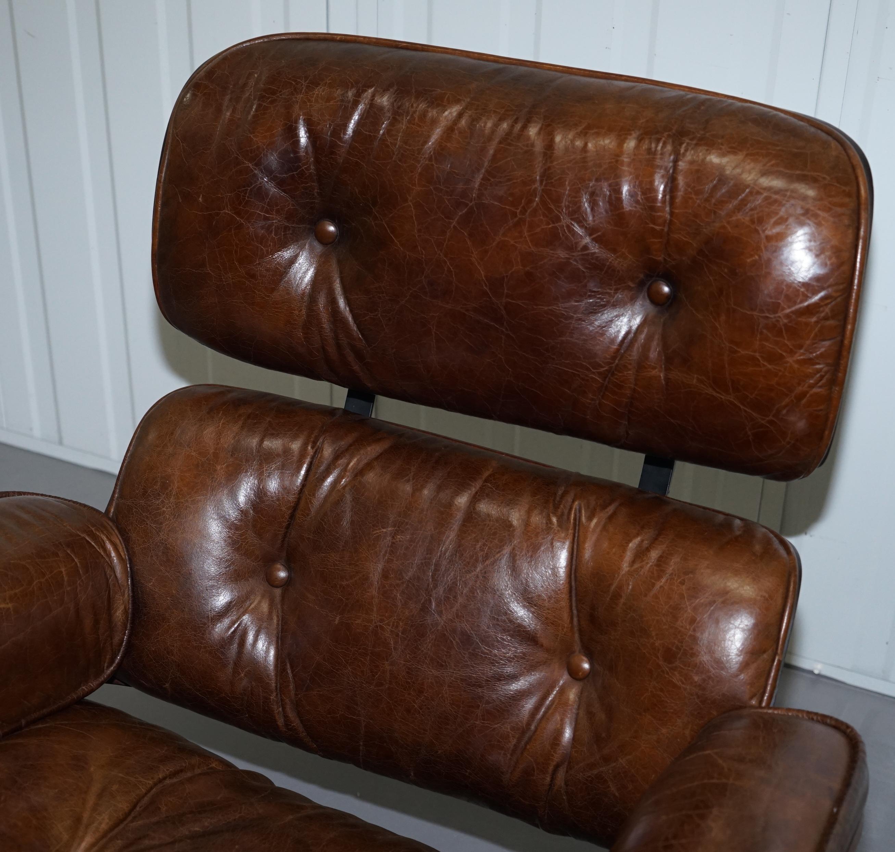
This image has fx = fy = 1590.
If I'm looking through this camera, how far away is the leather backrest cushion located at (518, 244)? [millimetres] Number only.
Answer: 1252
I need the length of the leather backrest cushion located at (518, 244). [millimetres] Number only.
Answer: 560
